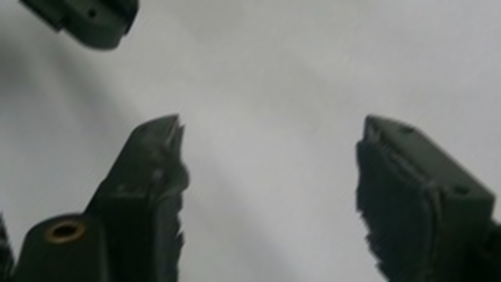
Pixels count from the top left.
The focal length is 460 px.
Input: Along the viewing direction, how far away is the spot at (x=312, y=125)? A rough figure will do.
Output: 23 cm.
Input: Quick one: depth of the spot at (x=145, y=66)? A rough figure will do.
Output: 27 cm.
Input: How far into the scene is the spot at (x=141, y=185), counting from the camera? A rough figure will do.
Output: 8 cm.
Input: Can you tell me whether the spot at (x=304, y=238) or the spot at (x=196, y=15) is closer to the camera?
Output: The spot at (x=304, y=238).
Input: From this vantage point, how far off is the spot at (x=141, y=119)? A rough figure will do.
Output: 25 cm.
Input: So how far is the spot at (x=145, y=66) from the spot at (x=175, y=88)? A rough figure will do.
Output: 3 cm.
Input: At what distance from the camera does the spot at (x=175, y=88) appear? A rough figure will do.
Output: 26 cm.
